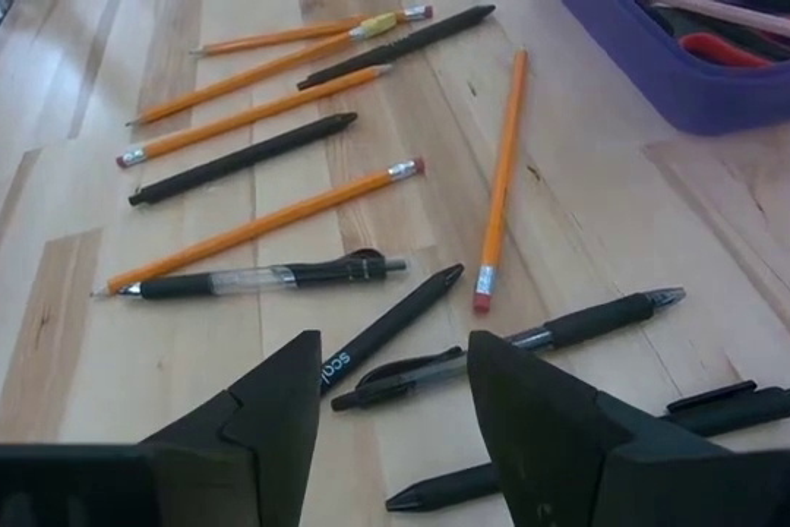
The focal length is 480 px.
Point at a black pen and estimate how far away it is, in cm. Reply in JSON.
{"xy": [435, 286], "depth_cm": 20.3}
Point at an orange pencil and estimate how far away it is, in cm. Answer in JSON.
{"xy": [514, 107], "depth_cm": 26.0}
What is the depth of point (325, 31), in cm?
35.0
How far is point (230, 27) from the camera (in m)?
0.387
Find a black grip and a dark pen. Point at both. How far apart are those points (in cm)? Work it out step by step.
Black grip: at (591, 322), depth ≈ 18.0 cm
Dark pen: at (738, 407), depth ≈ 15.5 cm
Difference across the image ≈ 4.4 cm
Depth difference = 18.0 − 15.5 = 2.5 cm
Straight-line distance = √(difference across the image² + depth difference²) = √(4.4² + 2.5²) = 5.1 cm
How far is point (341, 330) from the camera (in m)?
0.207
